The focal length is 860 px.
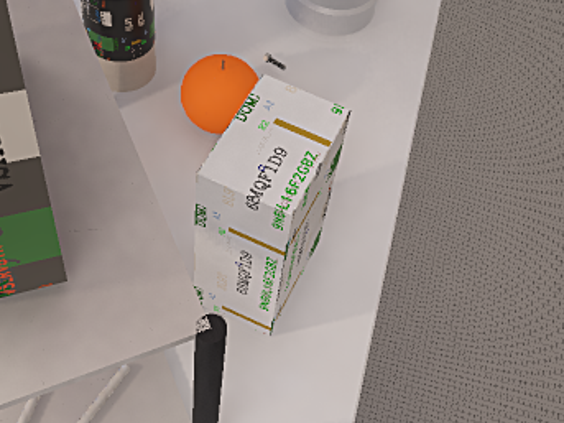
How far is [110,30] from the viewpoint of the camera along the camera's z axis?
720 millimetres

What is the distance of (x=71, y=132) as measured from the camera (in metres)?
0.501

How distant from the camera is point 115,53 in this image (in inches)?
29.25

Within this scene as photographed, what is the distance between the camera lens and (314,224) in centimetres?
64.6

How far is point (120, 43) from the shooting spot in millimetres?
733

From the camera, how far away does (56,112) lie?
508 millimetres

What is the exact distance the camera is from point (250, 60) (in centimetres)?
82.2

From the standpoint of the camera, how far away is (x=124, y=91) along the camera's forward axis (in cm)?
78.5
